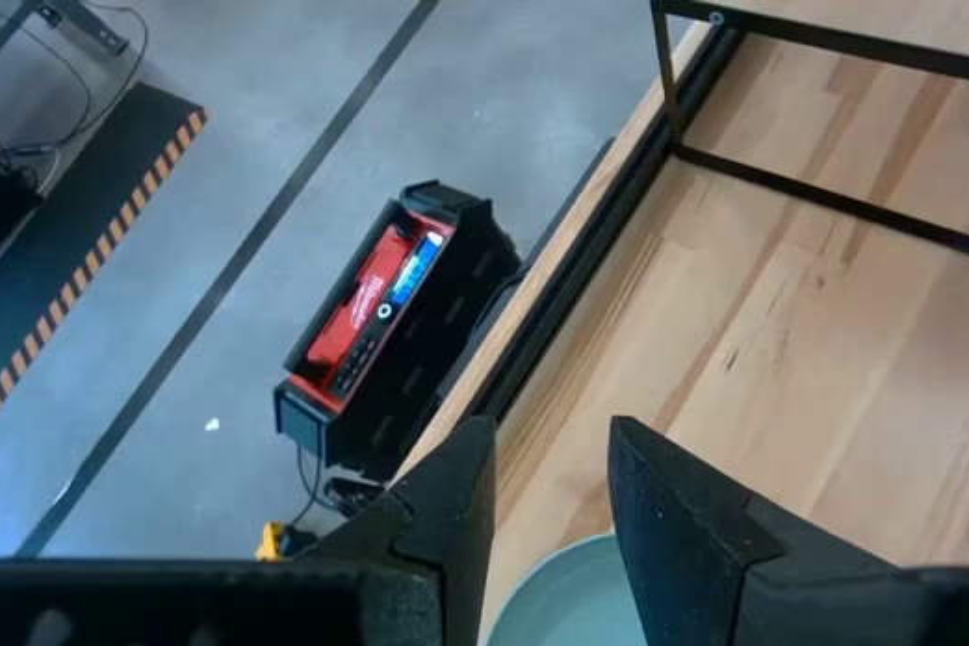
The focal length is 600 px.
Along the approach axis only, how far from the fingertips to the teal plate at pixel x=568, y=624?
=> 175 millimeters
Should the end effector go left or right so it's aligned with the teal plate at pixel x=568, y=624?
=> right
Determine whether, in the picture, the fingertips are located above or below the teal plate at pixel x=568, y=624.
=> above
